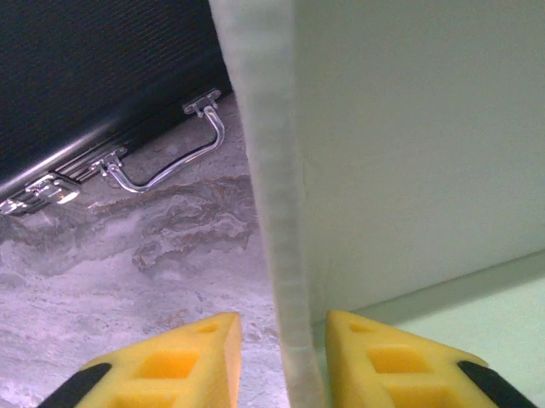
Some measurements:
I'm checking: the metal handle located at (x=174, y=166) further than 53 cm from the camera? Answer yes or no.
no
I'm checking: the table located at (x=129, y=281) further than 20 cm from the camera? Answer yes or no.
yes
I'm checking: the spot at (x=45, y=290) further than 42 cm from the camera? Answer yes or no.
no
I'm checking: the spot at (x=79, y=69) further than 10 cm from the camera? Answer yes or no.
yes
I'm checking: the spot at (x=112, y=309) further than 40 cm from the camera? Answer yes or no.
no
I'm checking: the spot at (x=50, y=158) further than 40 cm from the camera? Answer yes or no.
no
